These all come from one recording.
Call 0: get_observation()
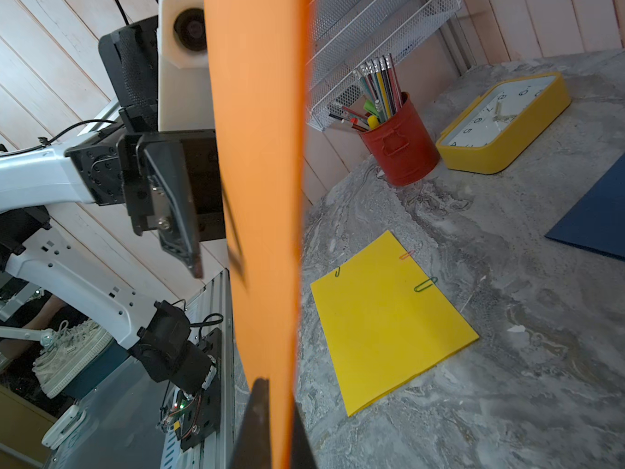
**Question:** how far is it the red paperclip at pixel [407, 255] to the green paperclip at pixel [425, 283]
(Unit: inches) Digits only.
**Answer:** 2.2

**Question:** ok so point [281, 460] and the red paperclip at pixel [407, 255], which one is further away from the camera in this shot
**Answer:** red paperclip at pixel [407, 255]

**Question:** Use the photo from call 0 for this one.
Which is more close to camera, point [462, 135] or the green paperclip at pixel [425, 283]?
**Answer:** green paperclip at pixel [425, 283]

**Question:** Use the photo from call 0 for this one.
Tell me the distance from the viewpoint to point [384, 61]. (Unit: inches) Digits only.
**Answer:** 19.6

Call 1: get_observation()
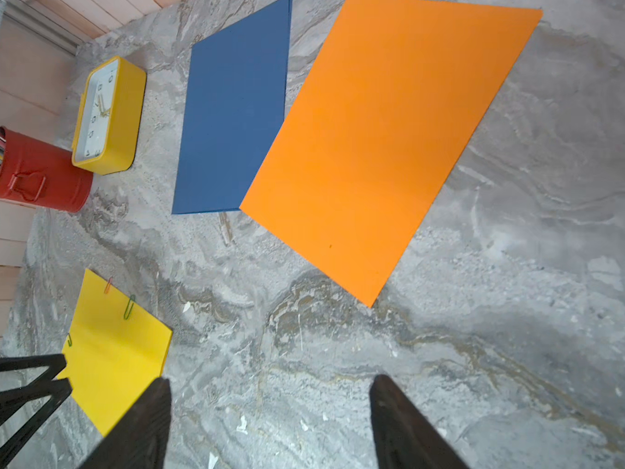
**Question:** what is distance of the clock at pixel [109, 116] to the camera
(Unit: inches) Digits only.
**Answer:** 14.9

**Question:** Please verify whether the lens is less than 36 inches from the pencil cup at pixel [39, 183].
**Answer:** yes

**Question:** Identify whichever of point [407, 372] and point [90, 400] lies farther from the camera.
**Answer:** point [90, 400]

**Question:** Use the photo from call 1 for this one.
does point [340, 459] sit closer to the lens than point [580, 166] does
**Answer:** no

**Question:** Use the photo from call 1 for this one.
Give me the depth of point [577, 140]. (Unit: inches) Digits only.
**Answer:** 7.8

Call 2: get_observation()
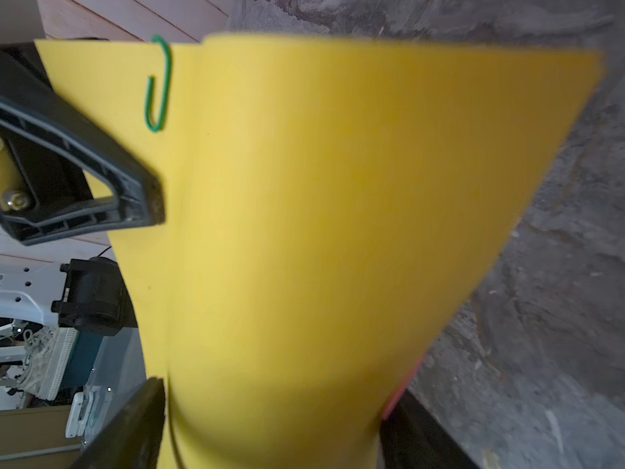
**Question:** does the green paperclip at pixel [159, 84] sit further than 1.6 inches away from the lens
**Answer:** yes

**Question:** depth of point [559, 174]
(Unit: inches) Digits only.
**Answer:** 6.3

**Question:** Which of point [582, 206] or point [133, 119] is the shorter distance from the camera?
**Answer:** point [133, 119]

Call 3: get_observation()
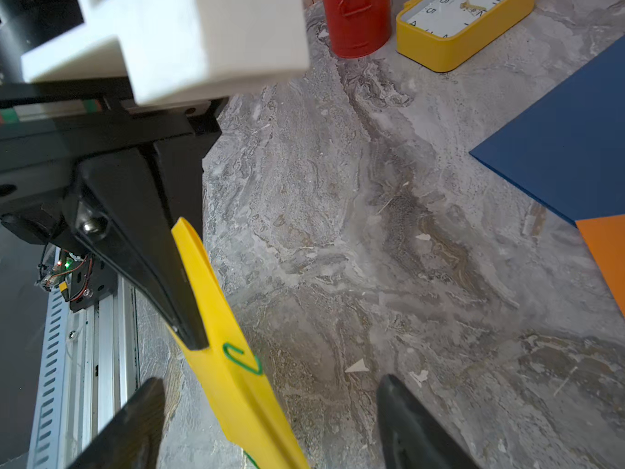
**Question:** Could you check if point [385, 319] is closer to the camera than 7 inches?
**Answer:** no

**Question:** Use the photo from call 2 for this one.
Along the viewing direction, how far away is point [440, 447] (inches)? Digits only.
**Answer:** 2.8

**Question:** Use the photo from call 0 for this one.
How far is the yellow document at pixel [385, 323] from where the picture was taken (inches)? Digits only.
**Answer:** 15.4

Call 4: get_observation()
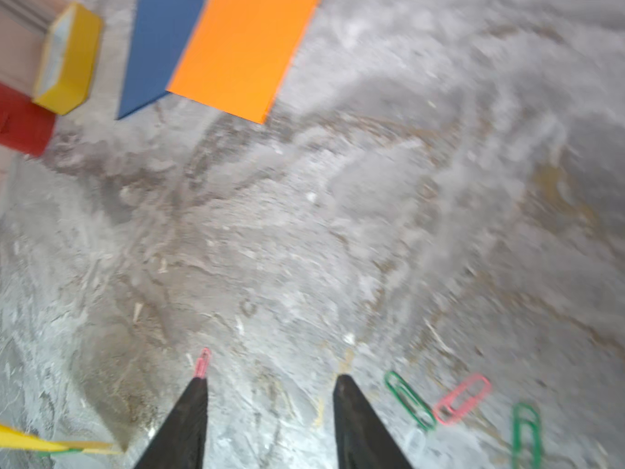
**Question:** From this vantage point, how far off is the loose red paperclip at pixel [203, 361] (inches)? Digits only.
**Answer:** 9.1

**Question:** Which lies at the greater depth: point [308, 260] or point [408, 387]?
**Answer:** point [308, 260]

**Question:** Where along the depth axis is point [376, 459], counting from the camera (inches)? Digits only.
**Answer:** 2.7

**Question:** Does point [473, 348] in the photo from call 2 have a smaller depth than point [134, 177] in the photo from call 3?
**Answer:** no

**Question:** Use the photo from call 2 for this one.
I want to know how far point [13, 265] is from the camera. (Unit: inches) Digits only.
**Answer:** 12.2

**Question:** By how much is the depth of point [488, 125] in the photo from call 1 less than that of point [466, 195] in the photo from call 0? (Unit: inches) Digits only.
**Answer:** 9.2

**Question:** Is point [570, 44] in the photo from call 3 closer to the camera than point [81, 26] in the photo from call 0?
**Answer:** yes

